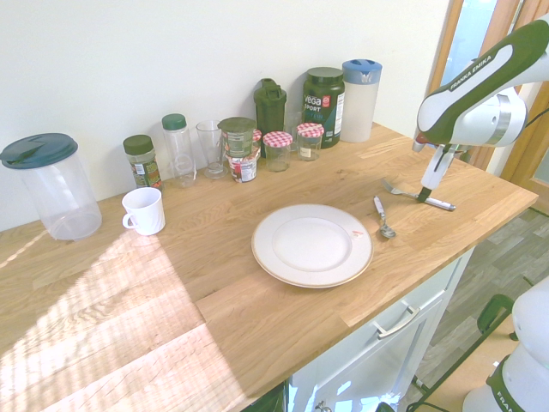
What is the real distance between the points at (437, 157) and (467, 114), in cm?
14.7
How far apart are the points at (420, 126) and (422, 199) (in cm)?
28.4
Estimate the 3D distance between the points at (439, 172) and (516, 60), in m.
0.290
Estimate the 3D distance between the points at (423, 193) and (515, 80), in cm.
40.6
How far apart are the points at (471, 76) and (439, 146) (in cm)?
23.9
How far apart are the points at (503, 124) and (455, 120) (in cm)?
8.8
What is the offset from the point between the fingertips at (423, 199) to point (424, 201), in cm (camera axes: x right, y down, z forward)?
-0.3, 0.5, -1.3
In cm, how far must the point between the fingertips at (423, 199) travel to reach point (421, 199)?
1.5
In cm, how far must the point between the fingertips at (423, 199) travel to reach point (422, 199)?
1.5
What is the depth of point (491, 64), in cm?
47.9
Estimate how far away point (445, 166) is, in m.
0.694
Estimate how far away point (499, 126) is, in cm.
57.6
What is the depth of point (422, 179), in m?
0.730
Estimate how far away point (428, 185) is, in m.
0.729
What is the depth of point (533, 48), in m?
0.422
